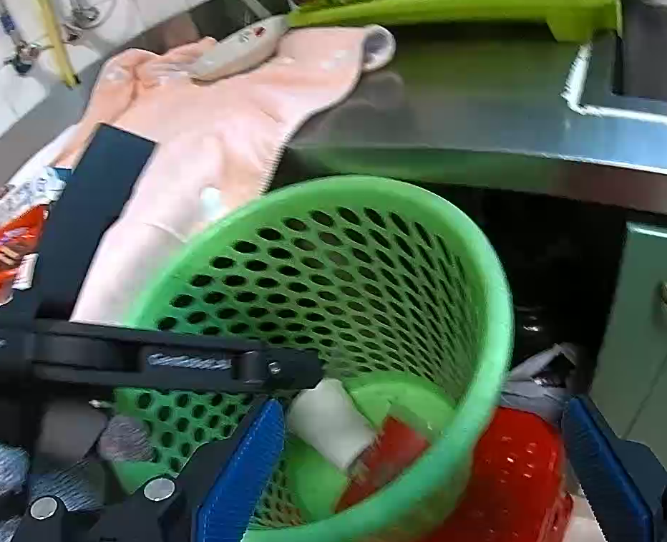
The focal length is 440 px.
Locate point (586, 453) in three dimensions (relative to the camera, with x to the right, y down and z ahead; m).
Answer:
(0.058, 0.043, 0.084)

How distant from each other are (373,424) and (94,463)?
32.8 cm

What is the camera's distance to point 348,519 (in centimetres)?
15.9

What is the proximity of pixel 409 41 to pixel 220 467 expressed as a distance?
0.497 metres

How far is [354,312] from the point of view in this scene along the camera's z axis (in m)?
0.414

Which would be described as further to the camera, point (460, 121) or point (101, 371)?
point (460, 121)

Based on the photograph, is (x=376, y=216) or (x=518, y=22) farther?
(x=518, y=22)

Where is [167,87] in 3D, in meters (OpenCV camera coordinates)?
(-0.301, -0.312, 0.681)

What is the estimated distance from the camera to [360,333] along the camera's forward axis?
43.4 centimetres

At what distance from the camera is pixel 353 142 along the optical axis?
319 mm

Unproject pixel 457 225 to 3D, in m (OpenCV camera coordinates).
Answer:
(0.076, -0.028, 0.262)

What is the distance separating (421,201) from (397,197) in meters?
0.021

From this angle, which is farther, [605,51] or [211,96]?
[211,96]

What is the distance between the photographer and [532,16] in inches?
14.09

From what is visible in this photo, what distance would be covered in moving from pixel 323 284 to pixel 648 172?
0.920ft

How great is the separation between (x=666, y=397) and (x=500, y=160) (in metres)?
0.290

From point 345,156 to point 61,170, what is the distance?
13.24 inches

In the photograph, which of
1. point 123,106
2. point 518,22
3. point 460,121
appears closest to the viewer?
point 460,121

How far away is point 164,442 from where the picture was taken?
0.913ft

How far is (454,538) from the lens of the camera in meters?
0.341

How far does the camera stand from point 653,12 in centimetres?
41.0

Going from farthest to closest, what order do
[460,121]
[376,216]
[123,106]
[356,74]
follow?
[123,106] → [356,74] → [376,216] → [460,121]

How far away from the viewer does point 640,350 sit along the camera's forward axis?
0.986 feet
